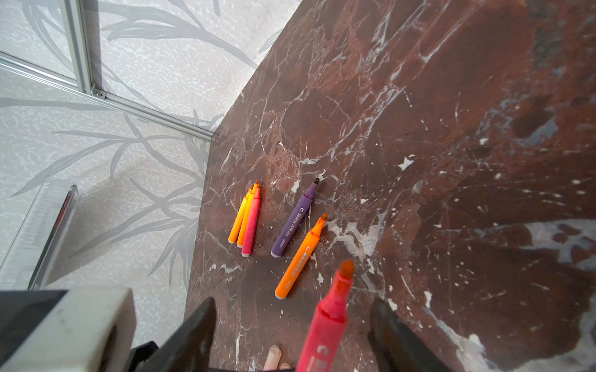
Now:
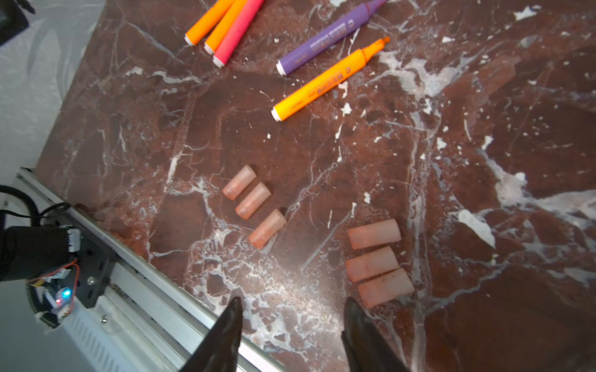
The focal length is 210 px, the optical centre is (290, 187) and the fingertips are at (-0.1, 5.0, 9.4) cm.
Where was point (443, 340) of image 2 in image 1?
out of view
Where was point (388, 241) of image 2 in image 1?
out of view
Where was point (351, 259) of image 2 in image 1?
out of view
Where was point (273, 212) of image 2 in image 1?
out of view
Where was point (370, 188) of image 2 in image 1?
[356, 363]
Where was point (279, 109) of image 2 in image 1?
[278, 291]
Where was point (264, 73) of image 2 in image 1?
[270, 255]
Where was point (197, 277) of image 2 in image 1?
out of view
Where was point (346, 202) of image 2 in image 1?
out of view
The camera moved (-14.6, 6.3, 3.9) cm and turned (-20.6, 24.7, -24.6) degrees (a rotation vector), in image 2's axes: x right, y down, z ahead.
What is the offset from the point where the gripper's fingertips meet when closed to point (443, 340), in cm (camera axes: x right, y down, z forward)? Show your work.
In image 1: out of view, so can't triangulate
Estimated depth ≈ 14.1 cm
Right of the camera ≈ 10.4 cm
Down from the camera ≈ 9.6 cm
From the fingertips = (right, down, depth) - fingertips = (10.4, 9.6, 14.1) - (-0.1, 5.0, 9.4) = (10.5, 4.6, 4.7) cm
Between the fingers? no
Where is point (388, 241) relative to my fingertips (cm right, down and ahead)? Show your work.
In image 1: out of view, so can't triangulate
Estimated depth ≈ 15.8 cm
Right of the camera ≈ 7.4 cm
Down from the camera ≈ 3.8 cm
From the fingertips = (right, down, depth) - fingertips = (7.4, 3.8, 15.8) - (-0.1, 5.0, 9.4) = (7.5, -1.2, 6.4) cm
Between the fingers? no
